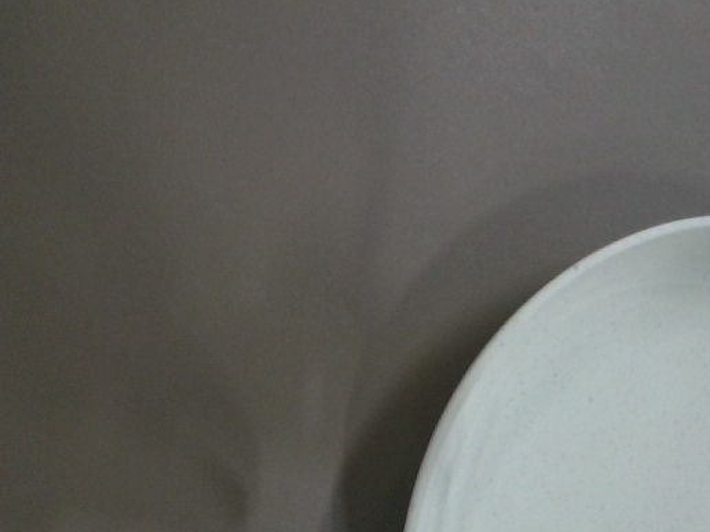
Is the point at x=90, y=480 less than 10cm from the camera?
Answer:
No
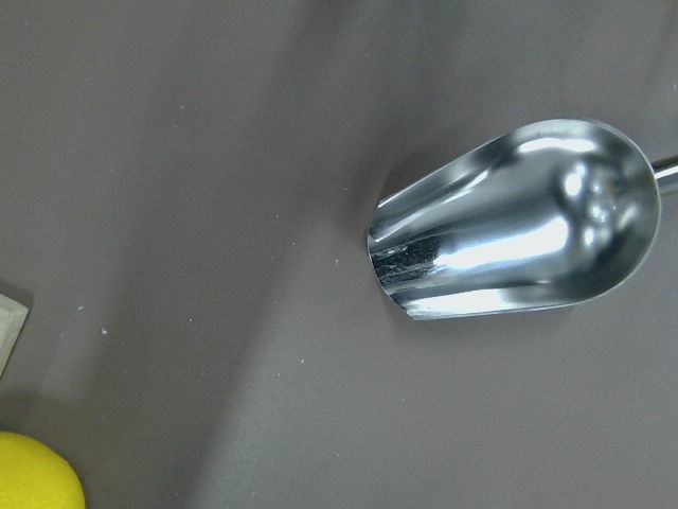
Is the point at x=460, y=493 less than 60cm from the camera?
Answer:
Yes
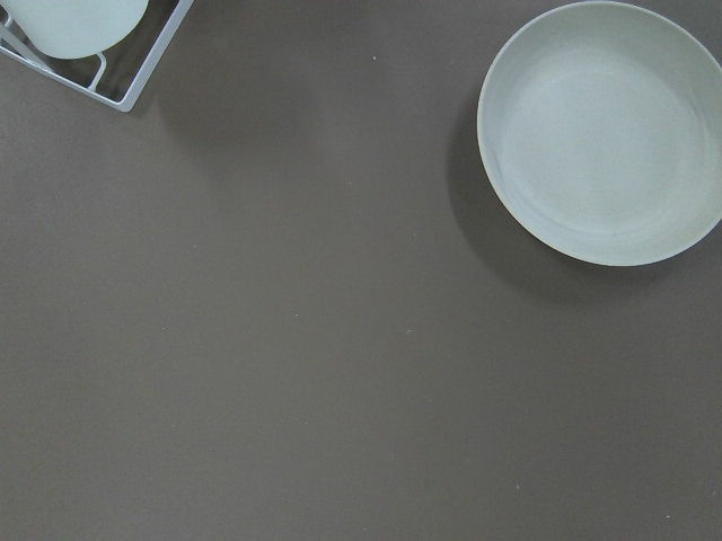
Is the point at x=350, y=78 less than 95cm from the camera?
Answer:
Yes
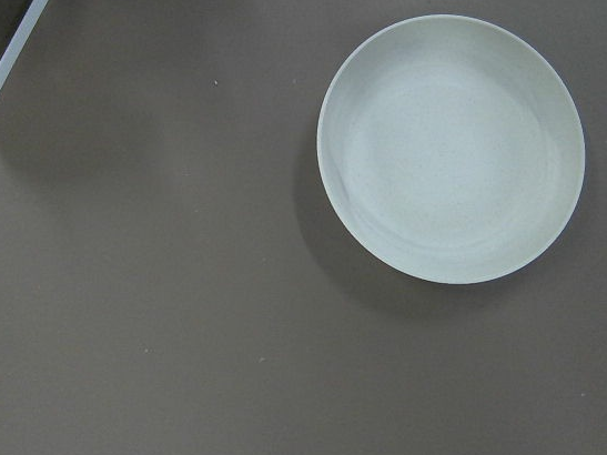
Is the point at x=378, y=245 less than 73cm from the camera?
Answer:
Yes
